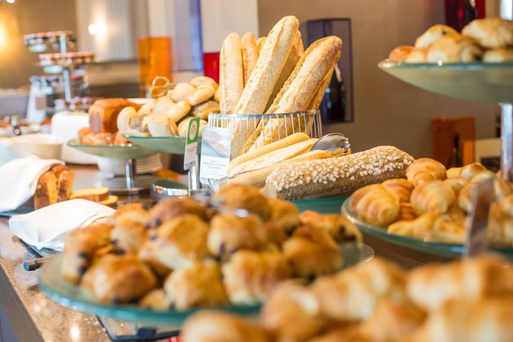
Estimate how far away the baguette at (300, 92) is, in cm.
138.3
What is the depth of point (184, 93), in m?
1.789
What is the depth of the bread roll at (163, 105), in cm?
180.2
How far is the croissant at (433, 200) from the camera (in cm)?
69.2
